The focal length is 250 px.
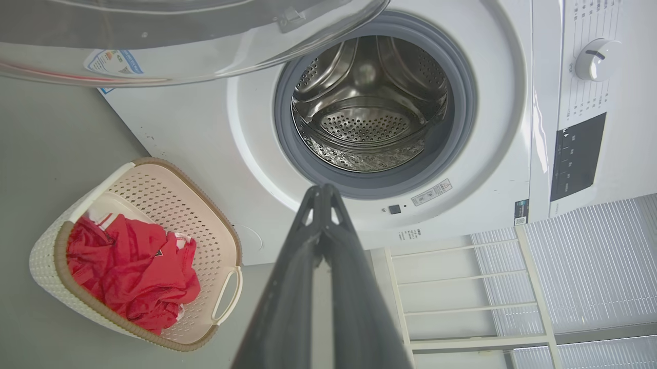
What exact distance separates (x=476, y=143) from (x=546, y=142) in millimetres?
111

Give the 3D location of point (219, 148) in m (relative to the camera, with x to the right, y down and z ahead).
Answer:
(-0.207, -0.057, 0.497)

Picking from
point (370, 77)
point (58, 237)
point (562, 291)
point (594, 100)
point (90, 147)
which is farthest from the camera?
point (562, 291)

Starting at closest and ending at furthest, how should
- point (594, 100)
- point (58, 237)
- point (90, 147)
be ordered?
point (58, 237) < point (594, 100) < point (90, 147)

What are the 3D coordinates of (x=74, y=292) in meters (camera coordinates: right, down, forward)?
(-0.291, 0.135, 0.279)

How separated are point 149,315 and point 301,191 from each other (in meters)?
0.340

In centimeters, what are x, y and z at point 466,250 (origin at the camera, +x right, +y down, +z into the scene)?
(105.6, 54.8, 185.5)

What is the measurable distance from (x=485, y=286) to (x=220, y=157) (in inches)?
80.36

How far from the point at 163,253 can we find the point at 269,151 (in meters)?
0.273

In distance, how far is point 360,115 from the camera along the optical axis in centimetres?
83.5

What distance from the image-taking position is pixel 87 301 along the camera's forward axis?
11.30 inches

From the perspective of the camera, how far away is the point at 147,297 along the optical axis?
39.5 centimetres

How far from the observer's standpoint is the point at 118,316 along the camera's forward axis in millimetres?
313

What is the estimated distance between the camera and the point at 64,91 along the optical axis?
0.435 meters

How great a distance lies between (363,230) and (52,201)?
1.840 ft

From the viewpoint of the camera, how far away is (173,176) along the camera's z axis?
45.4 cm

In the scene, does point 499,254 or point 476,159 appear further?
point 499,254

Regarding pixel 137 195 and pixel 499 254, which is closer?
pixel 137 195

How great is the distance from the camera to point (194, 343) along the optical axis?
0.399 m

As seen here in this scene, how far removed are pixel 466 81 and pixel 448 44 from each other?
6.4cm

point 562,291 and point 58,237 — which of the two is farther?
point 562,291

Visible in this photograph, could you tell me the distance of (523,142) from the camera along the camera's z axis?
16.23 inches

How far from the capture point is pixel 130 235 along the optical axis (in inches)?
17.30
